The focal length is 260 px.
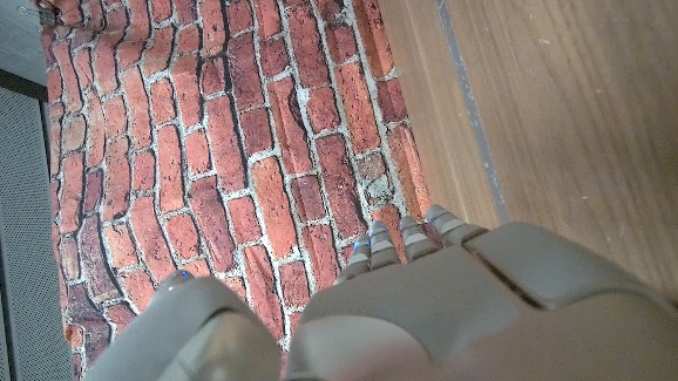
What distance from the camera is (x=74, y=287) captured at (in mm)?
554

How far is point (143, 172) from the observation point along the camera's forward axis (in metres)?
0.566

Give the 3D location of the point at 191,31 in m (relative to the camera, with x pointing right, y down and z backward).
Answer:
(-0.349, -0.347, -0.641)

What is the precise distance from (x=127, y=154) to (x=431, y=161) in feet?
2.112

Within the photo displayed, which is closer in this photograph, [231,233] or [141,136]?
[231,233]

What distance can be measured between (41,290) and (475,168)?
61.85 inches

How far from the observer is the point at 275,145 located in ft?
1.712

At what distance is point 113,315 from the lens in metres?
0.562

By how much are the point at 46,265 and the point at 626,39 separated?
166.3 cm

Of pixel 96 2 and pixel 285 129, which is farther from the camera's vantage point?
pixel 96 2

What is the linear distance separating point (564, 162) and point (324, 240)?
1.321 ft

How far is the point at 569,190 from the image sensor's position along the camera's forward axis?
5.86 inches

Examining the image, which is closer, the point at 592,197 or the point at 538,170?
the point at 592,197

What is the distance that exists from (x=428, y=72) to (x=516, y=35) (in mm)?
183

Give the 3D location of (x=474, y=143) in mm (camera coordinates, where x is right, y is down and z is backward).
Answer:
(134, -42, -258)

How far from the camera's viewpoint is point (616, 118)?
11.4 centimetres

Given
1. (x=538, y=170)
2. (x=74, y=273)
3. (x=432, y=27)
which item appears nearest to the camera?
(x=538, y=170)

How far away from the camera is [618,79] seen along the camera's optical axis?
0.110m

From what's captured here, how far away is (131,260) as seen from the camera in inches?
21.38

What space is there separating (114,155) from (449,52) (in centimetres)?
70.3

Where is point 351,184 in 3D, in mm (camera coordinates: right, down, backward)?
(24, -10, -506)

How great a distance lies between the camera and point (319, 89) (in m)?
0.536

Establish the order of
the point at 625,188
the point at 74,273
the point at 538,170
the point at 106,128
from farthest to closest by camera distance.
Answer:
the point at 106,128
the point at 74,273
the point at 538,170
the point at 625,188
